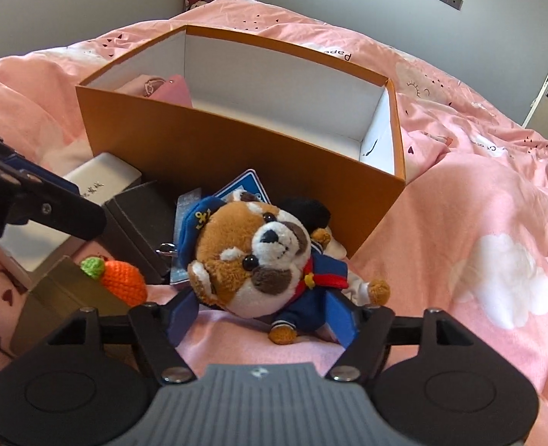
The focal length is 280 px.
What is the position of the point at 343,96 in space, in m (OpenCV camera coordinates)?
(0.097, -0.176, 0.363)

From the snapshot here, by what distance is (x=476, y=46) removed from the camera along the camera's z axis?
124.3 centimetres

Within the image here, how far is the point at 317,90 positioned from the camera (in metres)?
0.368

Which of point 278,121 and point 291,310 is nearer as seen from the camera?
point 291,310

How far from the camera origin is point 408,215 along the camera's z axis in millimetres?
337

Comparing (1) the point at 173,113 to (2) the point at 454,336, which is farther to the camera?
(1) the point at 173,113

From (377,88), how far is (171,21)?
0.658 metres

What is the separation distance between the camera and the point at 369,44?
2.115ft

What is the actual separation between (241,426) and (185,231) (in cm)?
13.1

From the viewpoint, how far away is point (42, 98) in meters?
0.265

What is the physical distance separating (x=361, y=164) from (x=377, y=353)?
15.2cm

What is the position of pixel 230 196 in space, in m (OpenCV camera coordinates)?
(-0.025, -0.016, 0.163)

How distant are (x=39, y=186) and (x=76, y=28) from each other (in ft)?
5.506

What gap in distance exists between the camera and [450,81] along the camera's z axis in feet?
2.744

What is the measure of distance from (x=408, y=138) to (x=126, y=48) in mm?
633

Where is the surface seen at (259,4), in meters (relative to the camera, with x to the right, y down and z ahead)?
(-0.050, -0.870, 0.895)

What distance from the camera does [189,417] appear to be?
4.1 cm

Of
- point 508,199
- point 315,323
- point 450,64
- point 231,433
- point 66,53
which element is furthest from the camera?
point 450,64

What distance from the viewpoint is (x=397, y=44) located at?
1503 mm

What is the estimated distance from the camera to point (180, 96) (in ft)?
1.003

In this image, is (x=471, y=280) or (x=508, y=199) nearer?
(x=471, y=280)

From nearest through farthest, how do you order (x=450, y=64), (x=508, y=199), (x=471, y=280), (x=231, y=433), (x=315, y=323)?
(x=231, y=433) → (x=315, y=323) → (x=471, y=280) → (x=508, y=199) → (x=450, y=64)

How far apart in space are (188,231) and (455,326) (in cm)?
13.9
